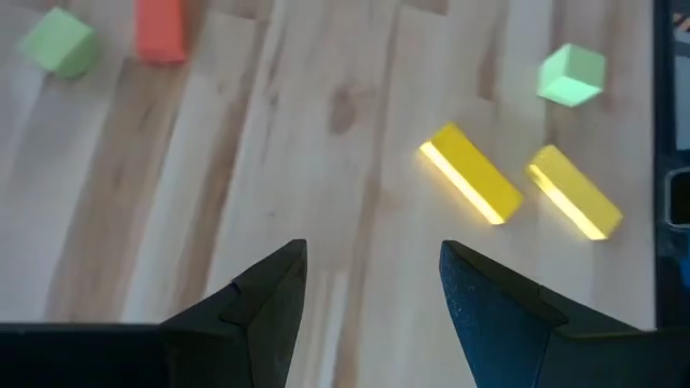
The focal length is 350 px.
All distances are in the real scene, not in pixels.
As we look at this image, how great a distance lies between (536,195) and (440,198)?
7.6cm

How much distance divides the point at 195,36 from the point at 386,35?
14.0 centimetres

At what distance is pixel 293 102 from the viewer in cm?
24.8

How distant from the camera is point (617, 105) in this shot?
286mm

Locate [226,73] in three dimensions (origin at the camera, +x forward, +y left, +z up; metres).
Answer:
(0.245, 0.085, 0.087)

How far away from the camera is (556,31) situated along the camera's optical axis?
29.1 centimetres

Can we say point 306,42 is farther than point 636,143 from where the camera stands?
No

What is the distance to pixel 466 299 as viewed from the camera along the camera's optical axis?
90 mm

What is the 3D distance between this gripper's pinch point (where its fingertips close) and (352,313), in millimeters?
131

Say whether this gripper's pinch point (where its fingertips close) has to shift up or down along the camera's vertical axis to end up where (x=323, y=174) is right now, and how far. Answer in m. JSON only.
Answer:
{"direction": "up", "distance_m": 0.035}

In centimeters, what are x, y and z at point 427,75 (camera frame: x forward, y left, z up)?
(26.6, -6.1, 9.3)

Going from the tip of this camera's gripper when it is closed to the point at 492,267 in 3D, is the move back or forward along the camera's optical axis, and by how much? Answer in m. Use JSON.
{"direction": "back", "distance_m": 0.024}

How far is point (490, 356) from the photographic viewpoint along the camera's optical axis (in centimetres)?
7.9

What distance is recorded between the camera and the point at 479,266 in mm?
86

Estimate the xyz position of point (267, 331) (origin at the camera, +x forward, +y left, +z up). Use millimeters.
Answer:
(69, 16, -27)

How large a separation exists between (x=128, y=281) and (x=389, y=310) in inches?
6.50

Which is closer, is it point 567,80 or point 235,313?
point 235,313

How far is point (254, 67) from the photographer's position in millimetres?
249

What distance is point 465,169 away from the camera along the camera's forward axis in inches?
9.45

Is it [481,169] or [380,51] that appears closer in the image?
[481,169]

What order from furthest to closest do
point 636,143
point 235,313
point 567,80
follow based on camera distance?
point 636,143, point 567,80, point 235,313

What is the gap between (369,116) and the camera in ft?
0.833

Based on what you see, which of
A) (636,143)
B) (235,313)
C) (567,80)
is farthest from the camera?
(636,143)

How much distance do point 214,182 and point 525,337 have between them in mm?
208

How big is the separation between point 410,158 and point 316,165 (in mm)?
68

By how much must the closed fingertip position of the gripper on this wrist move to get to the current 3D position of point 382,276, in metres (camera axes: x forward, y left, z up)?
(0.125, -0.013, -0.034)

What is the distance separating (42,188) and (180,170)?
0.271ft
